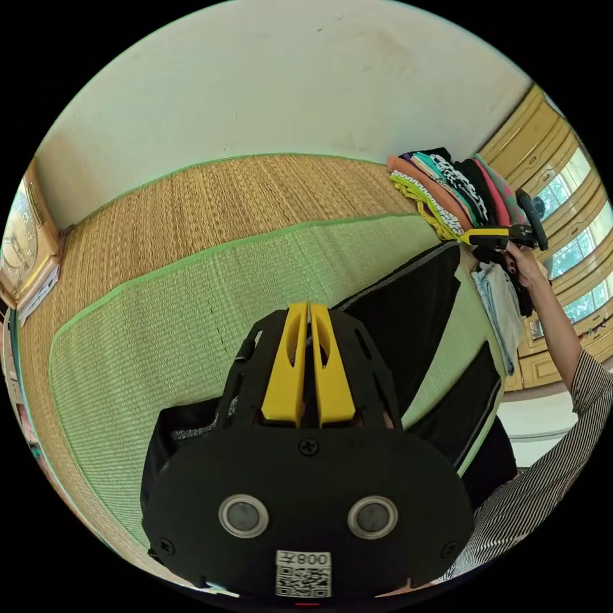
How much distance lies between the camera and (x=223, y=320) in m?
0.27

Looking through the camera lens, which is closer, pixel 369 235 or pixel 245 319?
pixel 245 319

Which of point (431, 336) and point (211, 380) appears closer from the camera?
point (211, 380)

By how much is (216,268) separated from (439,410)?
22.29 inches

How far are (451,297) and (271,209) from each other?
0.57 metres

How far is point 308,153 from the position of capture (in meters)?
0.50

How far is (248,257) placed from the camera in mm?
316

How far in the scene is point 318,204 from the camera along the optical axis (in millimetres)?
419

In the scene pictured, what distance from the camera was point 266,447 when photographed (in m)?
0.05

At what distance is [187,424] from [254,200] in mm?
462

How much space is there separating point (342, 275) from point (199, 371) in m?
0.32

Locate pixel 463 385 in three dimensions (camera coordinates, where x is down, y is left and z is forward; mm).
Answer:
(199, -421, 357)

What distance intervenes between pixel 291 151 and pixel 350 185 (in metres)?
0.24

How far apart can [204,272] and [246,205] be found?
193mm

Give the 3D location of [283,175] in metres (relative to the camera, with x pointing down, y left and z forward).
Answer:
(-0.389, 0.075, 0.419)

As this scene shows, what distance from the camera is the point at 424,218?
569 mm

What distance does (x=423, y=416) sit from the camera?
0.31 m

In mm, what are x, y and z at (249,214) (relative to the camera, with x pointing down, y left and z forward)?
(-219, 134, 352)

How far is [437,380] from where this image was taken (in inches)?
13.77

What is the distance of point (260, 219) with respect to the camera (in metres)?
0.36

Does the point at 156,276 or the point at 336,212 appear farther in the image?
the point at 336,212
